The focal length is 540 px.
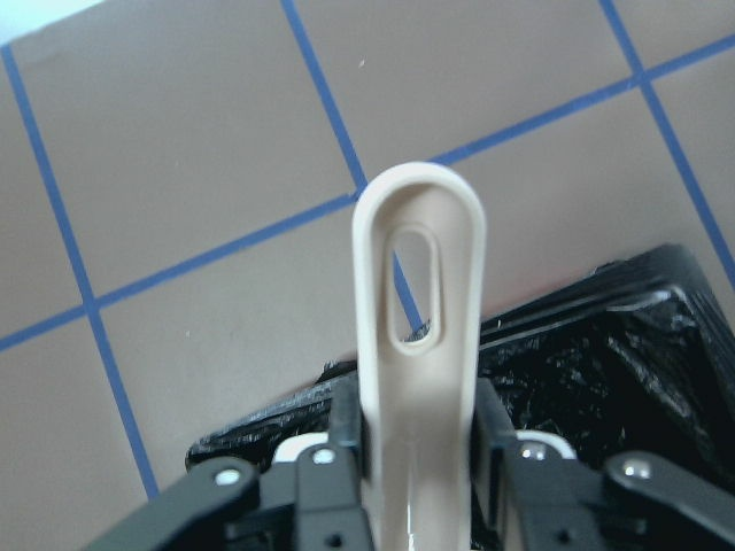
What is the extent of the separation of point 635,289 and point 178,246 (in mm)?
335

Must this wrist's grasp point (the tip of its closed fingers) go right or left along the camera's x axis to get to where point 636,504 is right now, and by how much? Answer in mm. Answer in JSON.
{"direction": "right", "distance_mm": 36}

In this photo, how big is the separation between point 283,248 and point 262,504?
0.337 m

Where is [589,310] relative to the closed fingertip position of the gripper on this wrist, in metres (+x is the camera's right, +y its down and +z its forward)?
(0.111, -0.018, 0.149)

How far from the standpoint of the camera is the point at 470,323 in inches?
5.62

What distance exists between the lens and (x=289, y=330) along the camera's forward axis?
42.2 cm

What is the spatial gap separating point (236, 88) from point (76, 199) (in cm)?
16.0

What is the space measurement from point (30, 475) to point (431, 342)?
42.2cm

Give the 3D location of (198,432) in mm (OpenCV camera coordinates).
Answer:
(-139, 123, 418)

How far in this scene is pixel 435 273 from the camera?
14.9 cm

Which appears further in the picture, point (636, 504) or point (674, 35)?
point (674, 35)

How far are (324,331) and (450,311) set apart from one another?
0.282 meters

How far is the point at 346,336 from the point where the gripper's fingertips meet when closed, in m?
0.262

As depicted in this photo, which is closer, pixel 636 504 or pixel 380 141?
pixel 636 504

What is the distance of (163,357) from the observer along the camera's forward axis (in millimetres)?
426

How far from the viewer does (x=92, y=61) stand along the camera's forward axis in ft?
1.489

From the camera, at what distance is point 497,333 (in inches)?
12.25

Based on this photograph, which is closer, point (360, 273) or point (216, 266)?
point (360, 273)

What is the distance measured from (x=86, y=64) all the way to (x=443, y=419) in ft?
1.497

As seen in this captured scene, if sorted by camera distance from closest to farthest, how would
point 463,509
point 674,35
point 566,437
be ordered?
1. point 463,509
2. point 566,437
3. point 674,35

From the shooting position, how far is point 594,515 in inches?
3.18

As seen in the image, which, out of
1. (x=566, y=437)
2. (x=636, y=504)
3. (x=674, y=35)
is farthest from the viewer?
(x=674, y=35)

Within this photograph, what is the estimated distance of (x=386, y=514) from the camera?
17.1cm

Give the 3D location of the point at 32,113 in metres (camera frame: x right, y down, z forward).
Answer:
(-0.291, -0.137, 0.452)

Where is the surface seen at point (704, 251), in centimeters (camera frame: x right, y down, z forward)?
(25.0, -1.7, 40.9)

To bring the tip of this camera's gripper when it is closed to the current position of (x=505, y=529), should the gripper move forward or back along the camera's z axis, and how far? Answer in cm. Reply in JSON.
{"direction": "back", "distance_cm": 5.3}

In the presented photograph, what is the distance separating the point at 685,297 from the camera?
303mm
